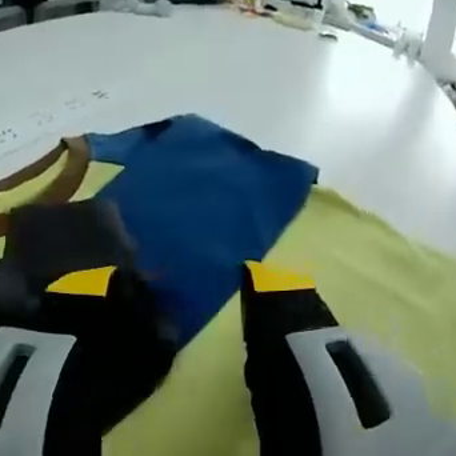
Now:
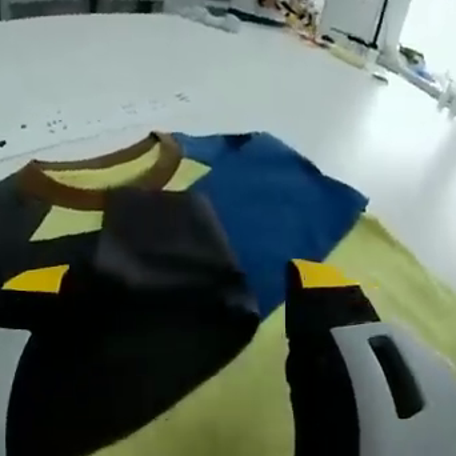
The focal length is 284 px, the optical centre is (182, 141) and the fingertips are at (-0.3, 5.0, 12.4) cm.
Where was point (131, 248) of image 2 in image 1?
[28, 273]
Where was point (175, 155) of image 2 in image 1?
[83, 160]
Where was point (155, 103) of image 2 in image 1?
[73, 103]
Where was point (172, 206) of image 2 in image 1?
[75, 217]
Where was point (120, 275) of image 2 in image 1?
[19, 303]
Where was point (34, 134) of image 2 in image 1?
out of view
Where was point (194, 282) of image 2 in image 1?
[95, 302]
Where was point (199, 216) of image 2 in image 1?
[103, 225]
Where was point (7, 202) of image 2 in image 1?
out of view
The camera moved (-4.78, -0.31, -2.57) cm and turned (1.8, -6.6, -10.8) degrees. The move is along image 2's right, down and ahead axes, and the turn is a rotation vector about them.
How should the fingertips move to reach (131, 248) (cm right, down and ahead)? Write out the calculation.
Match in image 1: (28, 273)
Lens distortion: too large to triangulate
Estimated depth ~ 15.5 cm
Right of the camera ~ -2.9 cm
Down from the camera ~ 6.3 cm
Offset = (right, down, depth) - fingertips = (-2.9, 6.3, 15.5) - (-0.3, 5.0, 12.4) = (-2.6, 1.3, 3.1) cm
Would the fingertips close on that exact spot? no
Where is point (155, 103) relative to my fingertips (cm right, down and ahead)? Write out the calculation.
Match in image 1: (73, 103)
Lens distortion: too large to triangulate
Estimated depth ~ 34.0 cm
Right of the camera = (x - centre x) * depth / focal length = (155 - 182) * 34.0 / 284 = -3.2 cm
Down from the camera = (y - centre y) * depth / focal length = (103 - 141) * 34.0 / 284 = -4.5 cm
Offset = (right, down, depth) - fingertips = (-3.2, -4.5, 34.0) - (-0.3, 5.0, 12.4) = (-2.9, -9.5, 21.6) cm
Would the fingertips close on that exact spot? no
